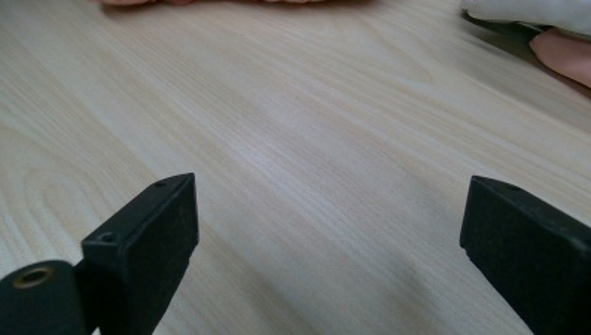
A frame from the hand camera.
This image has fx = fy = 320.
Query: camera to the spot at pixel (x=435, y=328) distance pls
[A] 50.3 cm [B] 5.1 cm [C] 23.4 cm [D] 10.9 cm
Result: D
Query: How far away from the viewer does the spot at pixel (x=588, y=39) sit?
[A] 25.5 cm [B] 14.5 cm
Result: B
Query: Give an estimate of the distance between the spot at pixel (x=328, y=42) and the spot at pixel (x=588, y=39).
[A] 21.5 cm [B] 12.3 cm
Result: B
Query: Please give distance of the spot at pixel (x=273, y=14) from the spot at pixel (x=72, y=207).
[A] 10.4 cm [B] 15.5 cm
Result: B
